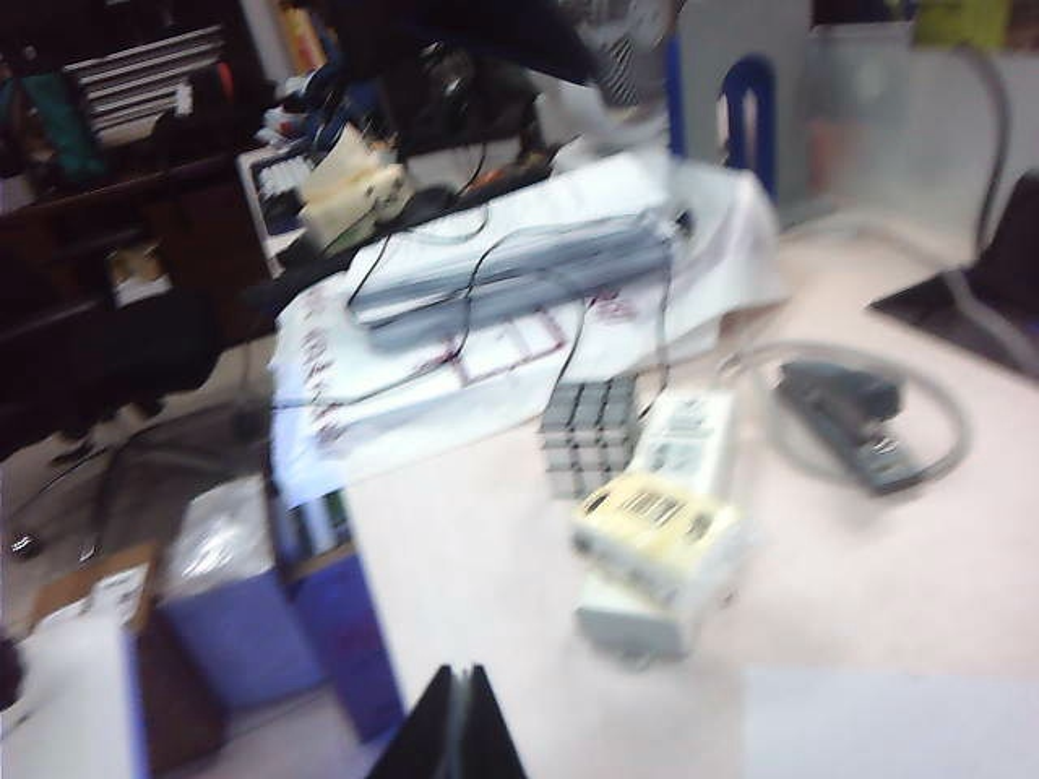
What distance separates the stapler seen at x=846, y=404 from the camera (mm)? I'd estimate 453 mm.
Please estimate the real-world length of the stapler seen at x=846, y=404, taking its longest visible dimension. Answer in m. 0.10 m.
